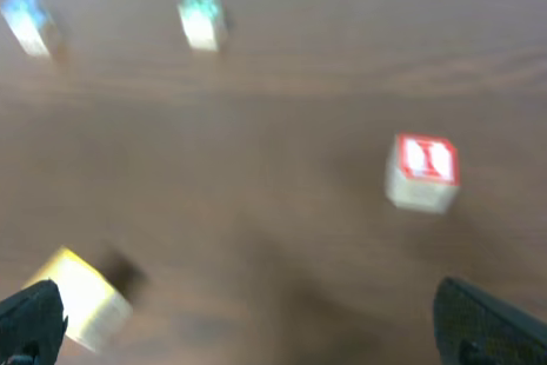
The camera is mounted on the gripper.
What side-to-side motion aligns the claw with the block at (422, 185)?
10.2 centimeters to the right

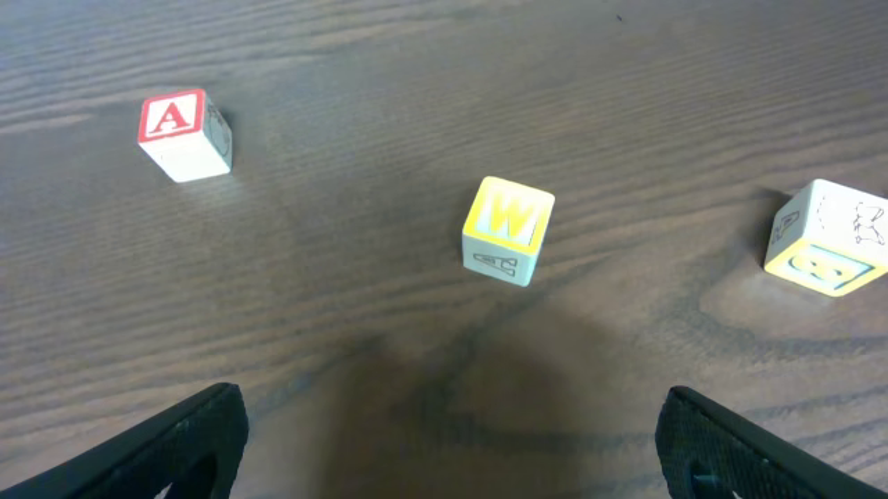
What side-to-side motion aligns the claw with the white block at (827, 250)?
14.2 centimeters to the right

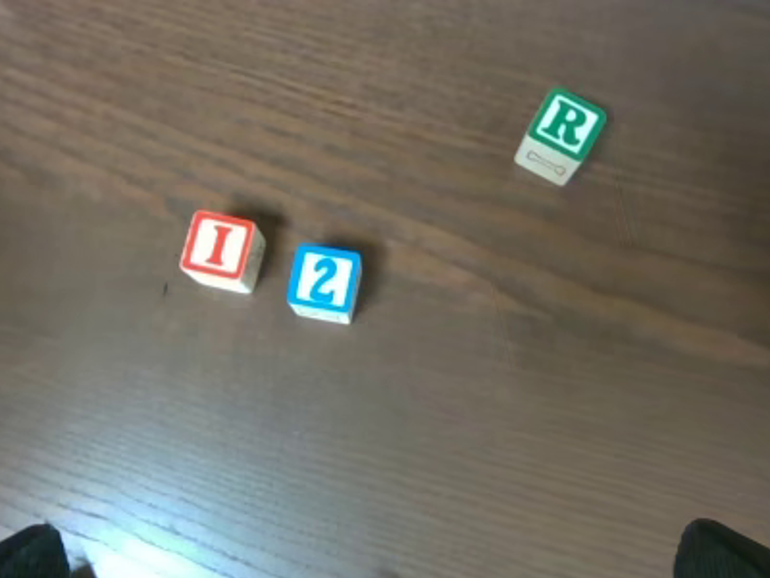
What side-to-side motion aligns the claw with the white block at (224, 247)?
6.6 centimeters to the left

